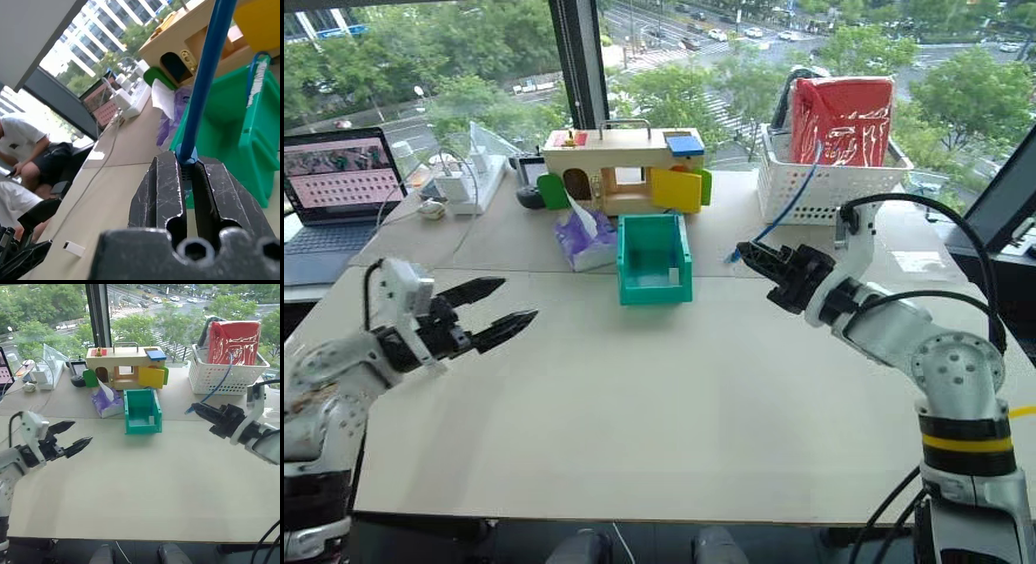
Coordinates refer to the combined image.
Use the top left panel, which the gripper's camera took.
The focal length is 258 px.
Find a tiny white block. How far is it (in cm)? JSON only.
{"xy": [74, 248], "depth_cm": 48.6}
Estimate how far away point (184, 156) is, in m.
0.092
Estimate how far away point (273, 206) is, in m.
0.270
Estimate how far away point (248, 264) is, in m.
0.050
